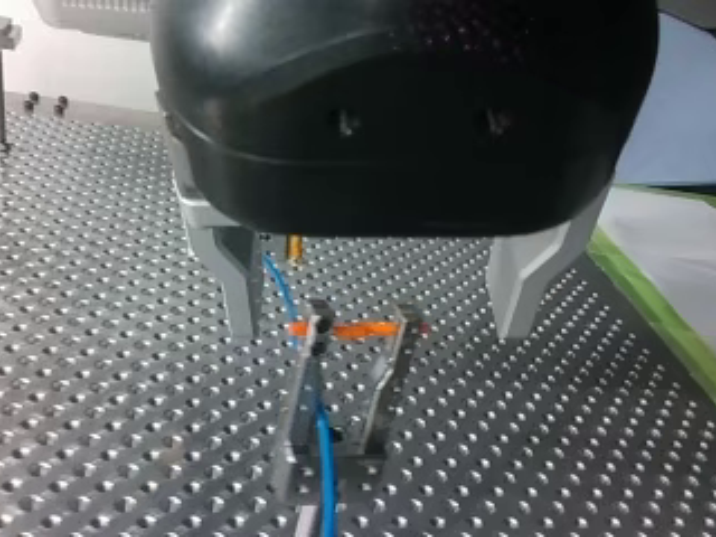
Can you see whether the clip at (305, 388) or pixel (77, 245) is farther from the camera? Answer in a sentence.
That would be pixel (77, 245).
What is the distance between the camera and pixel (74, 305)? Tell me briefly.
Depth: 16.8 inches.
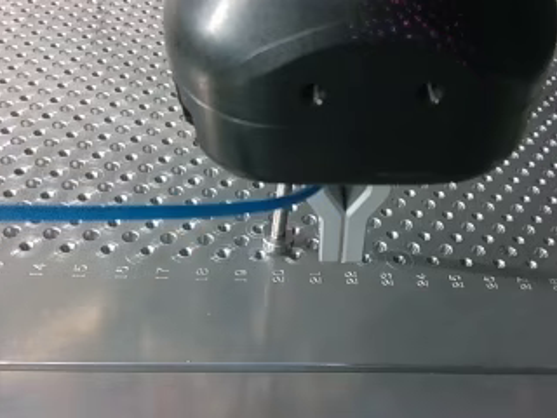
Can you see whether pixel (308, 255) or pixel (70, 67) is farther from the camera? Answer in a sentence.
That would be pixel (70, 67).
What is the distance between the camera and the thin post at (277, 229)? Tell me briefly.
Depth: 11.3 inches.
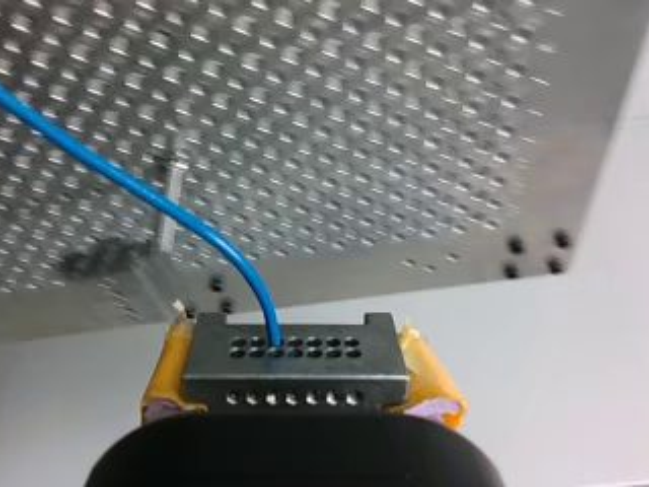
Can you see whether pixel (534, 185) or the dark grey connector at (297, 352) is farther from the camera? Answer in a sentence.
That would be pixel (534, 185).
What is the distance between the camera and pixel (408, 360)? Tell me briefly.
Depth: 4.9 inches.
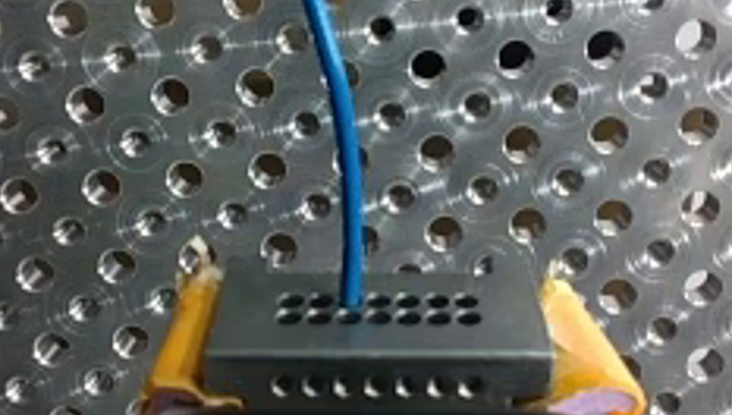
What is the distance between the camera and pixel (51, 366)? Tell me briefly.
Depth: 9.4 inches.
